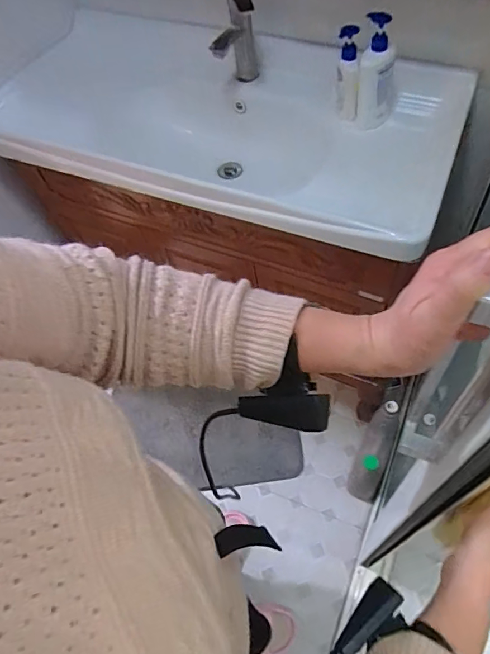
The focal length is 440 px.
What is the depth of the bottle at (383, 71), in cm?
87.2
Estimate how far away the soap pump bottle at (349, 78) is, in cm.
89.3
